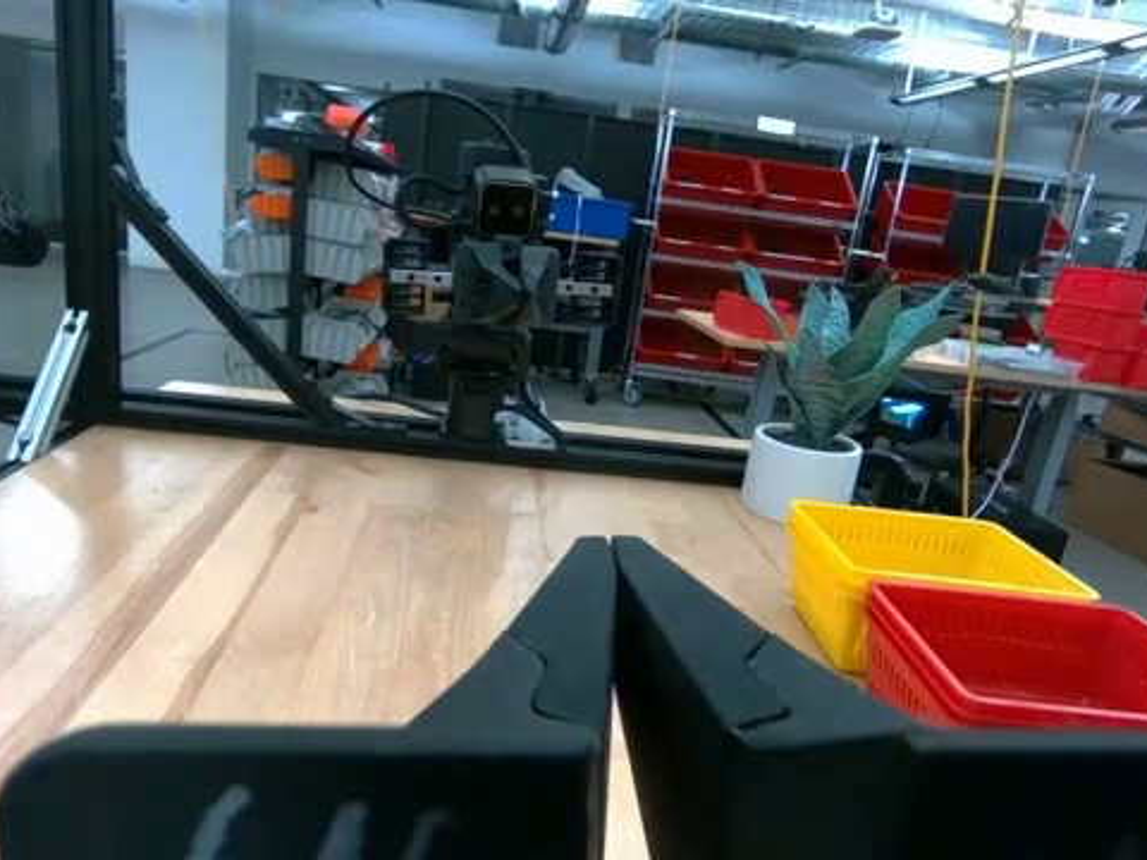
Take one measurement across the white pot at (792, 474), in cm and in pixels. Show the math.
Actual size ≈ 9.2 cm
Opposite edges: (746, 464), (851, 488)
Apparent size = sqrt((851 - 746)^2 + (488 - 464)^2) = 108 px
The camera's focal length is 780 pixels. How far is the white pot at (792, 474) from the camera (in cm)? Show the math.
Distance = focal length * actual size / apparent size = 780 * 9.2 / 108 = 66.4 cm
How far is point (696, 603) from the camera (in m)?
0.082
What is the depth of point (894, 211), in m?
4.365
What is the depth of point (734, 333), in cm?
251.9
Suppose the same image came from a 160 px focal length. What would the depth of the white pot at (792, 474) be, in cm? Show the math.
Distance = focal length * actual size / apparent size = 160 * 9.2 / 108 = 13.6 cm
